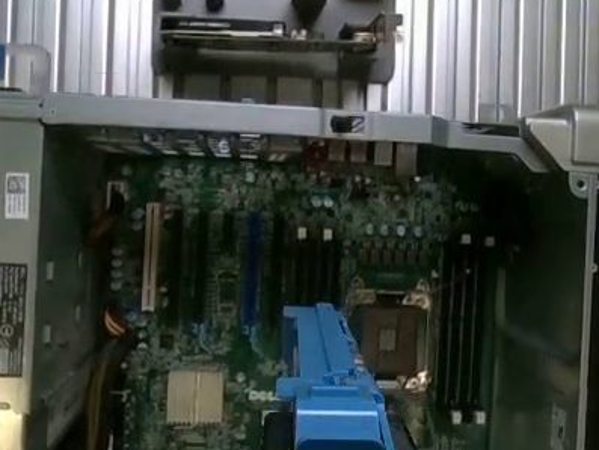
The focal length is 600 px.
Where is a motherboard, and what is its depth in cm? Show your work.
Position in the image: (222, 243)
Opposite edges: (106, 323), (491, 323)
Size in the image = 491 - 106 = 385 px
Physical size ≈ 31.6 cm
Depth = focal length · physical size / size in the image = 600 · 31.6 / 385 = 49.2 cm
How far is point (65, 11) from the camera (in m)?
0.492
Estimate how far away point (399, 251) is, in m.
0.497
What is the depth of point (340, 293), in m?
0.495
